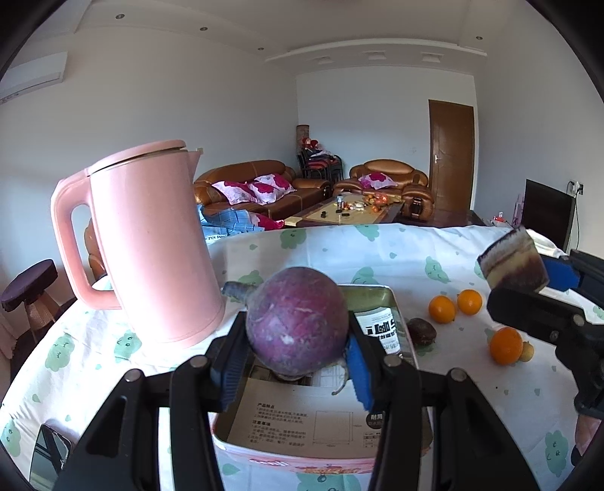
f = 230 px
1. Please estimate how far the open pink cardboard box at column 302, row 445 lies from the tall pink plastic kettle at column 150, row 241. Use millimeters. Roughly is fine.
228 mm
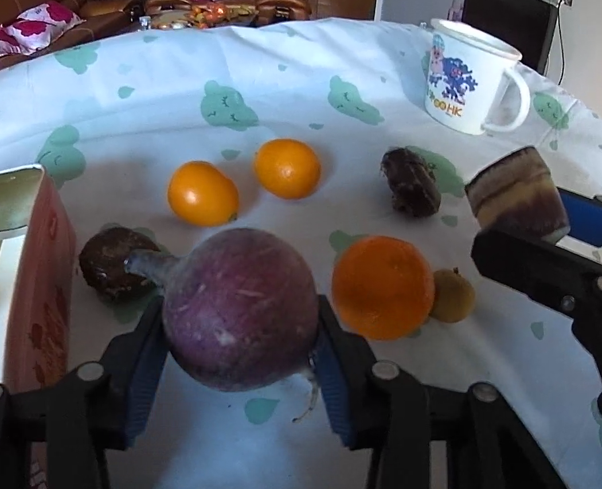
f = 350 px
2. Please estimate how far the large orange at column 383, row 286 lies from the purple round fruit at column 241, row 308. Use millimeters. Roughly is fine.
72 mm
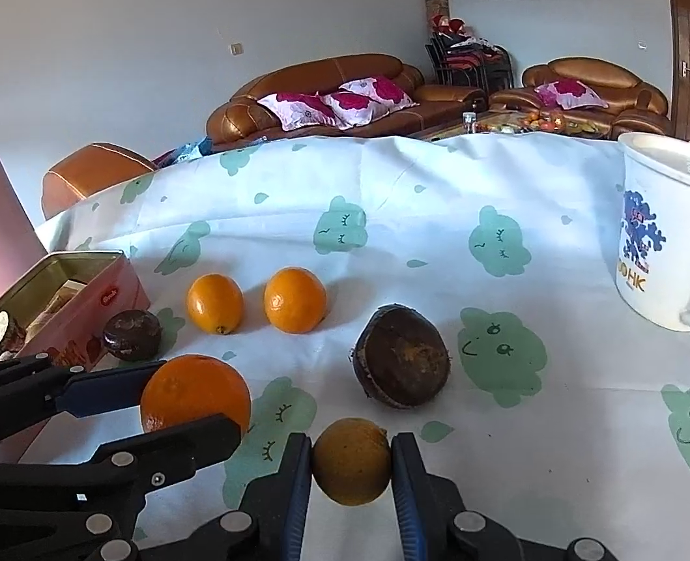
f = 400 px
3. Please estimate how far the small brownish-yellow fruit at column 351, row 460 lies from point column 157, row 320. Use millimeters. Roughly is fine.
187 mm
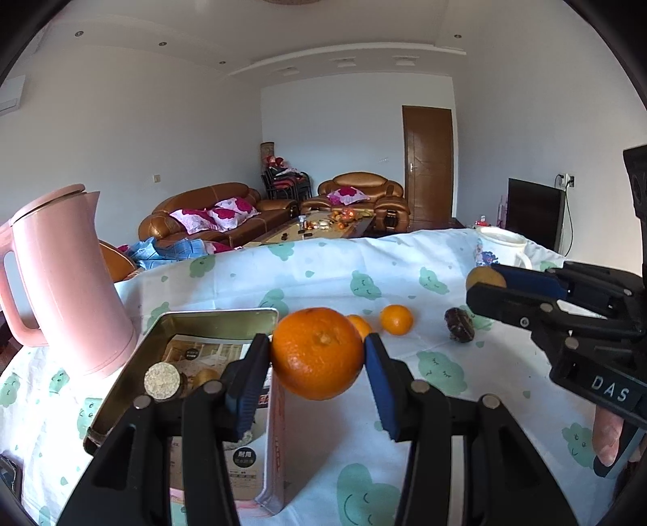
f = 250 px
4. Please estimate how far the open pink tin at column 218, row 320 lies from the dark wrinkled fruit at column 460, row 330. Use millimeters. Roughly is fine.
273 mm
